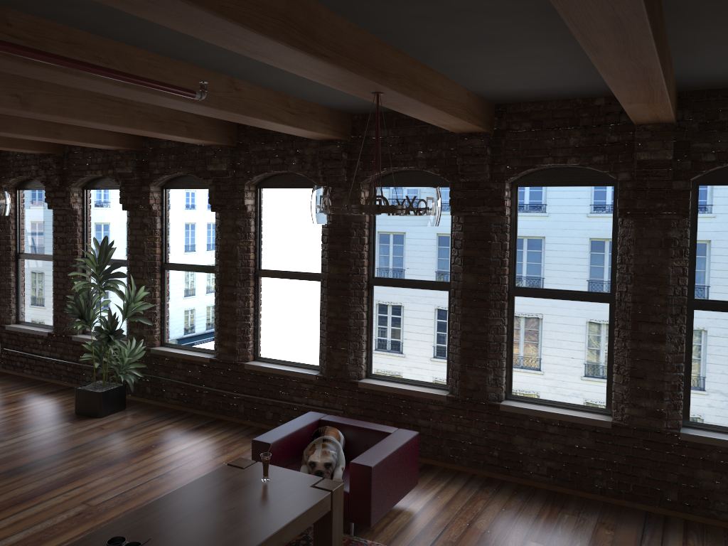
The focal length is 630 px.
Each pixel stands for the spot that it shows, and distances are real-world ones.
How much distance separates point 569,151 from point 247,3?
11.6ft

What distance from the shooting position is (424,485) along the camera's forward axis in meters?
5.56

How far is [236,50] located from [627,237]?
3.69 meters

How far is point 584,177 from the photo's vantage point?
548cm

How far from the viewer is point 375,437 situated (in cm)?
522

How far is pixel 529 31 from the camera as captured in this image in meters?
3.44

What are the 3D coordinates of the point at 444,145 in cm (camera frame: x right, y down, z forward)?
(75, -92, 587)

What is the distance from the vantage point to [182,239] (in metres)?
7.77

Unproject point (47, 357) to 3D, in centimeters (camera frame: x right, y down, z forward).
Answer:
(-438, 158, 872)

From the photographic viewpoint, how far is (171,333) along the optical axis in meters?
7.87

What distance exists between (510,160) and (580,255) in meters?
1.04

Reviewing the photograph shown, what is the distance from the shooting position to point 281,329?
7.07 metres

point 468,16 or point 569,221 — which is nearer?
point 468,16

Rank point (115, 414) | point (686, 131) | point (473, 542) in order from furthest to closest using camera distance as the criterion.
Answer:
point (115, 414), point (686, 131), point (473, 542)

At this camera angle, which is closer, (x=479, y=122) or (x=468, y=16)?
(x=468, y=16)

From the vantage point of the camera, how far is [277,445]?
4962mm

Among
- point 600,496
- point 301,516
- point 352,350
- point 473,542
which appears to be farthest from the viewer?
point 352,350

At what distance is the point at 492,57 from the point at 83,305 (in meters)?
5.69

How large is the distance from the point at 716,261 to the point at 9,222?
9.01m

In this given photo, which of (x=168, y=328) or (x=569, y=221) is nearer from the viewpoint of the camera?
(x=569, y=221)

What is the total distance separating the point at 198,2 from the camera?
91.8 inches

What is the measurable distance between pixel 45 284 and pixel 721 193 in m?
8.47

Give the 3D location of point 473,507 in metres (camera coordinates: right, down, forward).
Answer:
(0.90, 2.16, 5.15)
